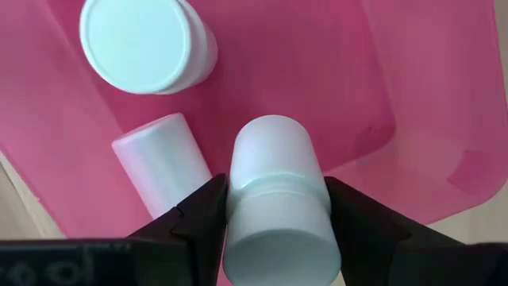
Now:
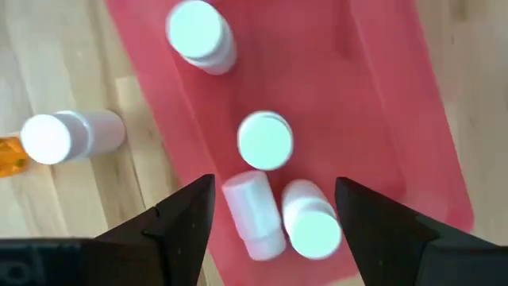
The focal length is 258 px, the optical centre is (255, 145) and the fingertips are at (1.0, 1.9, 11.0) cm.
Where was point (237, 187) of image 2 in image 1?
[136, 141]
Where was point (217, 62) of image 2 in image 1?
out of view
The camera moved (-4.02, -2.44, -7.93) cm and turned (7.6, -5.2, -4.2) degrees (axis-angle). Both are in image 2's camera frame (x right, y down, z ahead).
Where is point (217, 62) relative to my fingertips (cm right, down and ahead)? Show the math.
Match in image 1: out of view, so can't triangulate
Estimated depth ≈ 18.6 cm
Right of the camera = (x - centre x) · depth / focal length = (217 - 255) · 18.6 / 258 = -2.7 cm
Down from the camera = (y - centre y) · depth / focal length = (62 - 145) · 18.6 / 258 = -6.0 cm
Offset = (right, down, depth) - fingertips = (-2.7, -6.0, 18.6) - (1.0, 1.9, 11.0) = (-3.7, -7.9, 7.6) cm
Between the fingers? no
